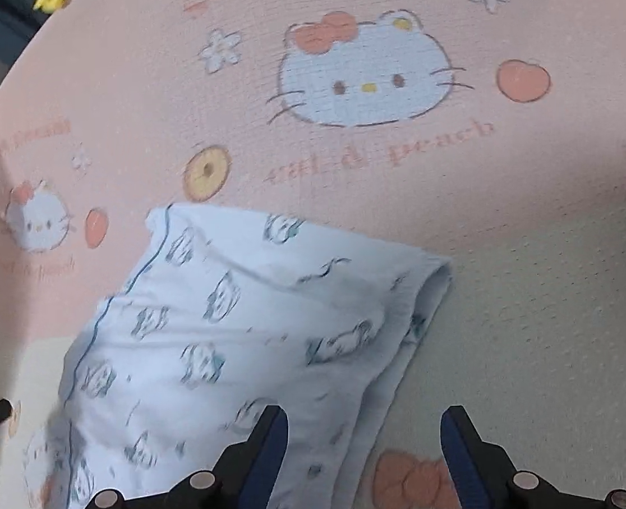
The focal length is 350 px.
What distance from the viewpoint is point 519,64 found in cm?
27.1

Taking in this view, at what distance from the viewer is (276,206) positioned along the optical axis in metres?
0.304

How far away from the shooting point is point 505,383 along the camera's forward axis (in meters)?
0.147

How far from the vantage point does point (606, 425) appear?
10.7 cm

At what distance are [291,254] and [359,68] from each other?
0.201 metres

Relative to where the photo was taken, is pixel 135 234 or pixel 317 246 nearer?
pixel 317 246

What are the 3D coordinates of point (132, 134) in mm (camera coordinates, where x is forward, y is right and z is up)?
(401, -244, 168)

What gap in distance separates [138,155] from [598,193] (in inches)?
19.34

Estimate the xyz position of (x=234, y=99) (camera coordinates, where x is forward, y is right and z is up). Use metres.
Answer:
(0.341, -0.088, 0.169)

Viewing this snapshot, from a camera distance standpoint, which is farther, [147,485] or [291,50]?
[291,50]

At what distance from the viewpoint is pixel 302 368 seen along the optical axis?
201 mm

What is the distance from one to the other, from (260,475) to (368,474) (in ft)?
0.297

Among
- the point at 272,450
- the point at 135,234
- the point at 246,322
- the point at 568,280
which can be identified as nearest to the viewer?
the point at 272,450

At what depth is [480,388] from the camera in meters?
0.151

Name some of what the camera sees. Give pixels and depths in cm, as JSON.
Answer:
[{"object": "light blue clothes", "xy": [233, 337], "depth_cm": 23.9}]

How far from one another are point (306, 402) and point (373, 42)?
0.333 m

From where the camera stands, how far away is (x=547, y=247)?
0.187 m

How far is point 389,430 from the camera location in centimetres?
15.7
